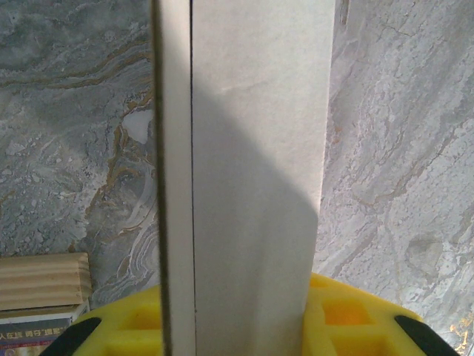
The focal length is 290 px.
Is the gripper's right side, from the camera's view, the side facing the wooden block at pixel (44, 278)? no
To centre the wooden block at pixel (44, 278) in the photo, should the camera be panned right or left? left
